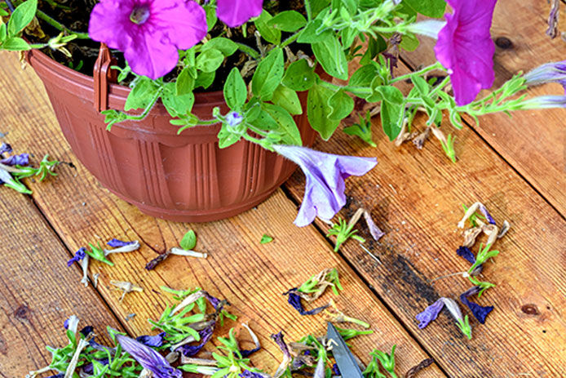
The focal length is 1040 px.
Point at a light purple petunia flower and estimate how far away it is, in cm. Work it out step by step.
Position in the image: (323, 180)
Endpoints: (302, 226), (334, 155)
Size in pixels = sqrt((334 - 302)^2 + (226 - 155)^2) = 78 px
Physical size: about 5.9 cm
Depth = focal length * physical size / size in pixels = 1040 * 5.9 / 78 = 78.7 cm
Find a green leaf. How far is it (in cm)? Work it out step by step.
Position in the image: (320, 111)
Endpoints: (315, 84), (326, 140)
Size in pixels = sqrt((326 - 315)^2 + (140 - 84)^2) = 57 px
Physical size: about 4.7 cm
Depth = focal length * physical size / size in pixels = 1040 * 4.7 / 57 = 85.8 cm
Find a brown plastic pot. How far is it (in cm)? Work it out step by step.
Position in the image: (161, 149)
Endpoints: (27, 56), (269, 193)
Size in pixels = sqrt((269 - 27)^2 + (193 - 56)^2) = 278 px
Physical size: about 24.3 cm
Depth = focal length * physical size / size in pixels = 1040 * 24.3 / 278 = 90.9 cm
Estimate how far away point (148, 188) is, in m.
0.93
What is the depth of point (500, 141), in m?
1.08
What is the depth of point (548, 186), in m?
1.05
